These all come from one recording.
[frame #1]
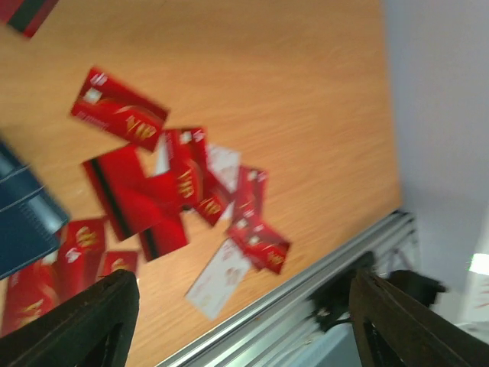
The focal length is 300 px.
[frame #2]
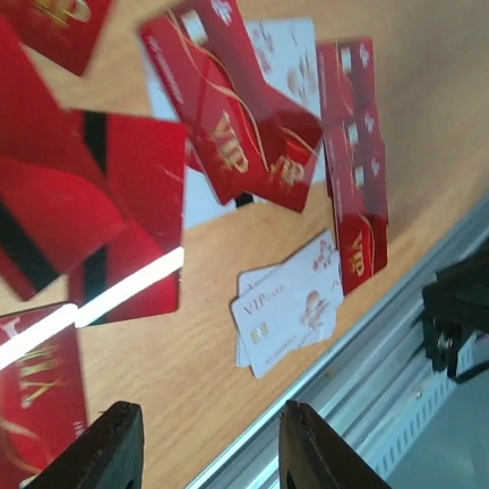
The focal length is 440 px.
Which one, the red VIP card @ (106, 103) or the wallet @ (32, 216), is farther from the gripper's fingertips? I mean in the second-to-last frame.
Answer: The red VIP card.
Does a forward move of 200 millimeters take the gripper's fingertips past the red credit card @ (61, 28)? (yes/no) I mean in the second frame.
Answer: Yes.
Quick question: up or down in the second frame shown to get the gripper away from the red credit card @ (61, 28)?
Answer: Down.
